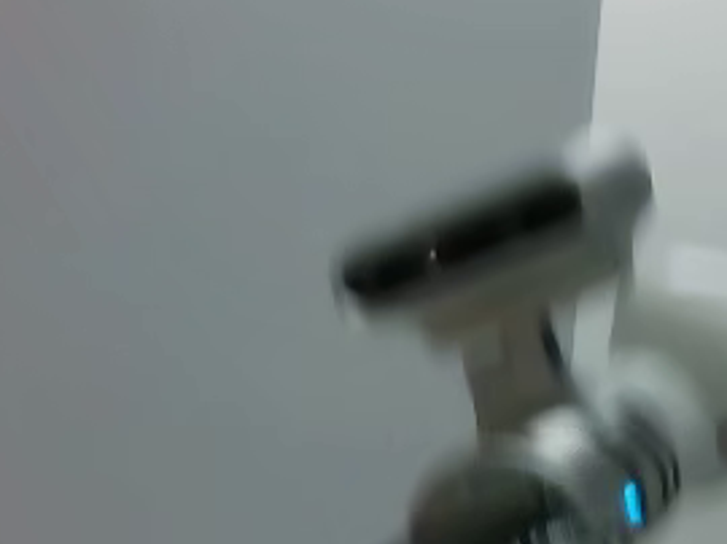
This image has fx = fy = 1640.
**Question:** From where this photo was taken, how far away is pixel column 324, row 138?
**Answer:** Approximately 923mm.

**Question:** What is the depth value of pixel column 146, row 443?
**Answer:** Approximately 900mm.

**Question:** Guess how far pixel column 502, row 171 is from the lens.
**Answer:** Approximately 906mm.

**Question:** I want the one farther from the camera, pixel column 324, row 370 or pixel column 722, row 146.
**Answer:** Pixel column 722, row 146.

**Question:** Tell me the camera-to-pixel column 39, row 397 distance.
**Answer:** Approximately 914mm.

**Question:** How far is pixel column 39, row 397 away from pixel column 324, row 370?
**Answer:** Approximately 163mm.

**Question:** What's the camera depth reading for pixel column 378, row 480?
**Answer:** Approximately 878mm.

